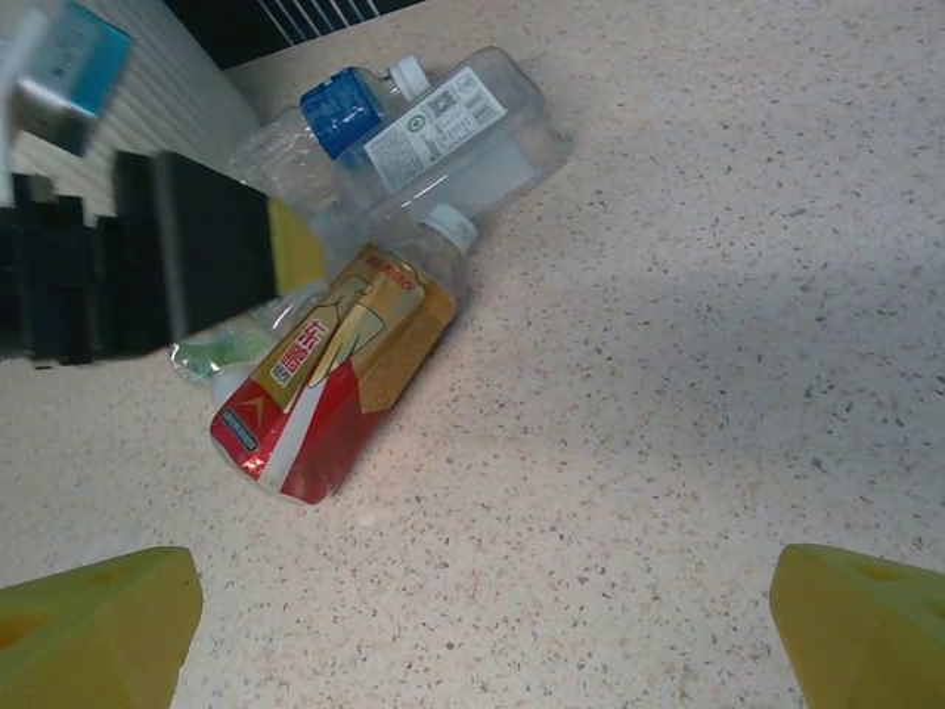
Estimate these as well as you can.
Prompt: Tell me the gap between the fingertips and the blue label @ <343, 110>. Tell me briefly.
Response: roughly 38.4 centimetres

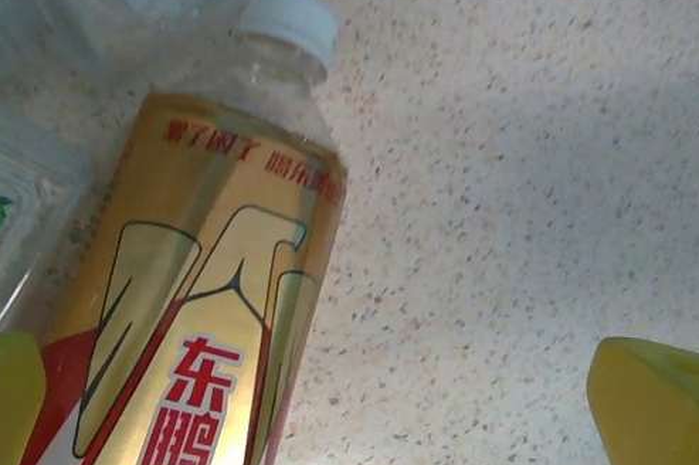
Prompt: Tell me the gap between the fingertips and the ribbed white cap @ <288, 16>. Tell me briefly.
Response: roughly 10.1 centimetres

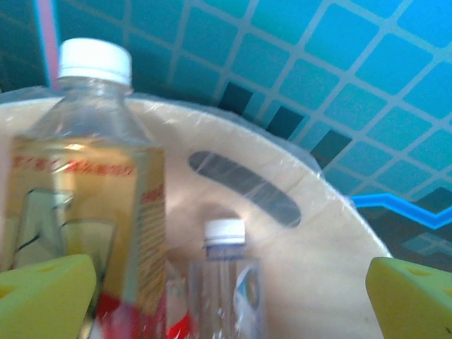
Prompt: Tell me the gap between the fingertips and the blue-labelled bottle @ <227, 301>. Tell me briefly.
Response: roughly 11.2 centimetres

